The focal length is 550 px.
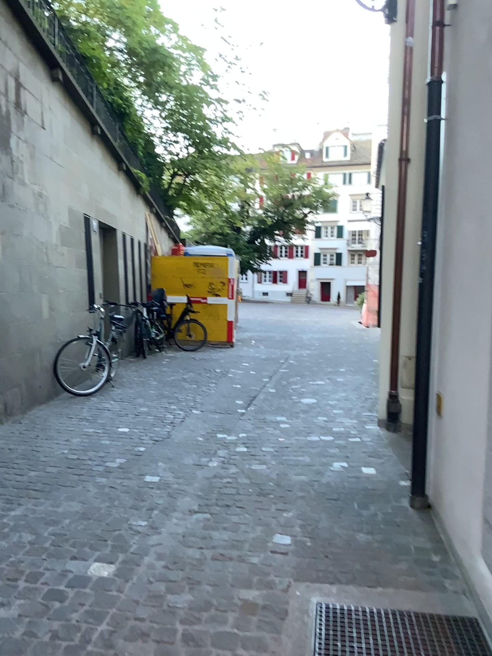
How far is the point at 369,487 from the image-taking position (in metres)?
3.63

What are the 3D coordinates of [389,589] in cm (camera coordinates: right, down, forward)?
(63, 118, 239)

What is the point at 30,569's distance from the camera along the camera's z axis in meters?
2.49

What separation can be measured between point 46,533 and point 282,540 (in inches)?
48.5

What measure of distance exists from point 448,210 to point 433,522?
1735mm

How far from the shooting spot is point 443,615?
2.23 metres

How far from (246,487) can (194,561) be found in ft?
3.45

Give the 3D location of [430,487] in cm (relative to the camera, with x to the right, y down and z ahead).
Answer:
(110, 98, 323)

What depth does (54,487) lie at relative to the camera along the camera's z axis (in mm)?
3490

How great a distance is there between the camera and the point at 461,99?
2715 mm

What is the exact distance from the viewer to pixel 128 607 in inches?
87.7

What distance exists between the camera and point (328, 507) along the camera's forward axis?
329 centimetres

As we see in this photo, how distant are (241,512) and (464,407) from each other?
56.2 inches

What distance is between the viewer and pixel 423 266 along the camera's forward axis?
3.22 m

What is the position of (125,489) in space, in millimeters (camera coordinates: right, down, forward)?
(-766, 1082, 3504)

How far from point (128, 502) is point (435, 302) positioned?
2163 mm

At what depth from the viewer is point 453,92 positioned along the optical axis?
9.39ft
